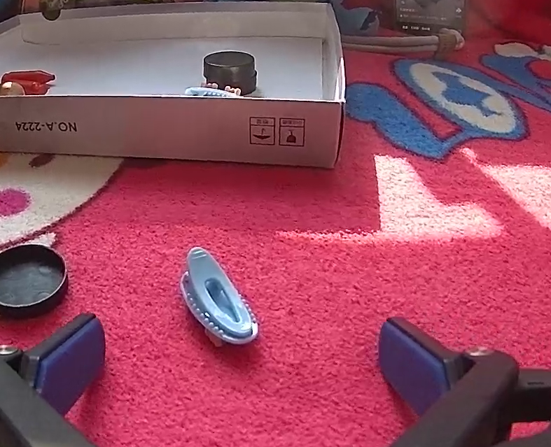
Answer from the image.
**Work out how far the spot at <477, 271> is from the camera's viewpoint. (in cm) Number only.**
19.2

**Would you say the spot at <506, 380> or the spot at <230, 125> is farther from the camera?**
spot at <230, 125>

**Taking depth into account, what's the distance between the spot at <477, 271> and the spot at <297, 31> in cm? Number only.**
30.5

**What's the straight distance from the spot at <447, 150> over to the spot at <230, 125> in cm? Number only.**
11.8

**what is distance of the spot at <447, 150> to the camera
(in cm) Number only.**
27.1

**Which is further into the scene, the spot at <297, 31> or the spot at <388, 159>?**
spot at <297, 31>

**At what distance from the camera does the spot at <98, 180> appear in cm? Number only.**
24.3

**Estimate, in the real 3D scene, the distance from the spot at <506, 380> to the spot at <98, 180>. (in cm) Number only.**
21.0

